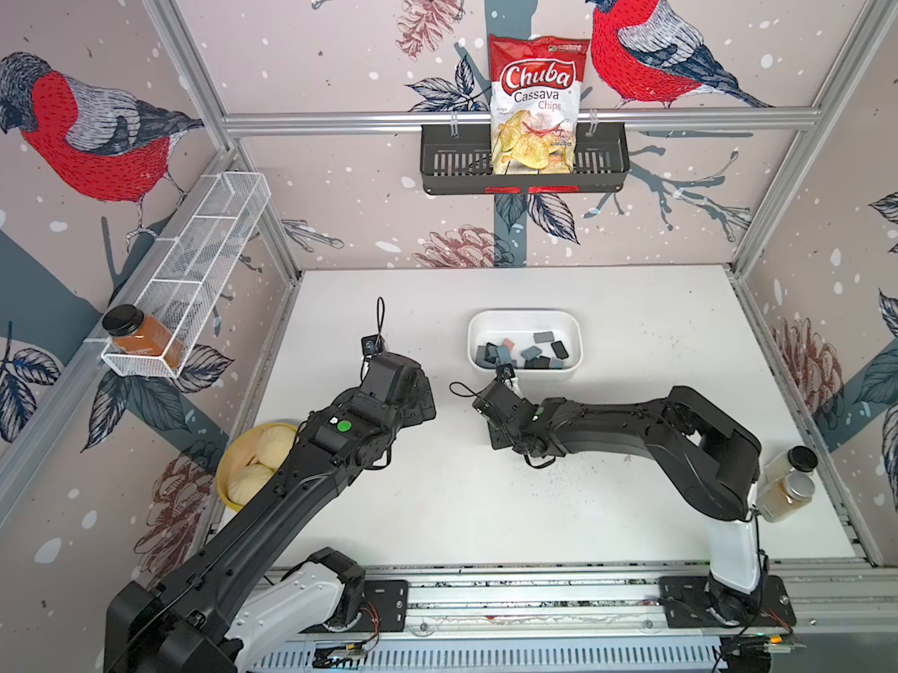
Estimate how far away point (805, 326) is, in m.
1.030
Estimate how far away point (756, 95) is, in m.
0.944
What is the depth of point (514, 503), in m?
0.859
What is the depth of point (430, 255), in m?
1.252
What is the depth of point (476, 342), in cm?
106.9
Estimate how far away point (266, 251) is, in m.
1.176
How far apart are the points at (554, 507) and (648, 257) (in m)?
0.712
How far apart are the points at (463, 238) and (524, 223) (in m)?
0.161
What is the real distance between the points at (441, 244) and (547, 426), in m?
0.689
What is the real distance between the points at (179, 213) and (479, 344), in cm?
62.6
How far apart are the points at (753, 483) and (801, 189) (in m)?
0.779
